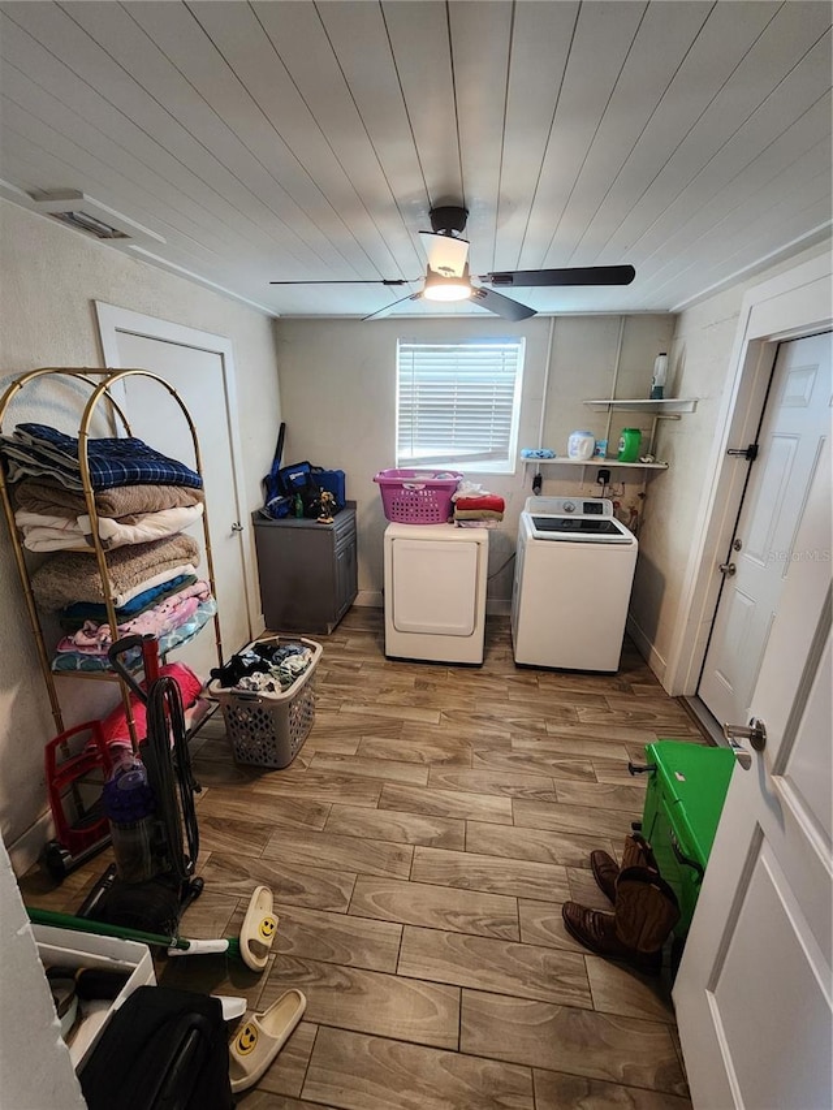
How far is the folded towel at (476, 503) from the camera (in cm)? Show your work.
Endpoints: (454, 501), (504, 503)
True span ≈ 32.3 cm
Apparent span = √((504 − 454)² + (503 − 501)²) = 50 px
Focal length ≈ 440 px
Depth = focal length × true span / apparent span = 440 × 32.3 / 50 = 284.2 cm
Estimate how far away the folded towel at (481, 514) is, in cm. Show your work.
Endpoints: (454, 515), (503, 515)
True span ≈ 31.1 cm
Apparent span = 503 − 454 = 49 px
Depth = focal length × true span / apparent span = 440 × 31.1 / 49 = 279.3 cm
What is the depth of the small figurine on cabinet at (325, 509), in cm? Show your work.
Endpoints: (328, 491), (325, 524)
True span ≈ 24.0 cm
Apparent span = √((328 − 325)² + (524 − 491)²) = 33 px
Depth = focal length × true span / apparent span = 440 × 24.0 / 33 = 320.0 cm
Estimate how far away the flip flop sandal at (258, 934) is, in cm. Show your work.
Endpoints: (269, 889), (248, 968)
True span ≈ 24.8 cm
Apparent span = √((269 − 248)² + (968 − 889)²) = 82 px
Depth = focal length × true span / apparent span = 440 × 24.8 / 82 = 133.1 cm
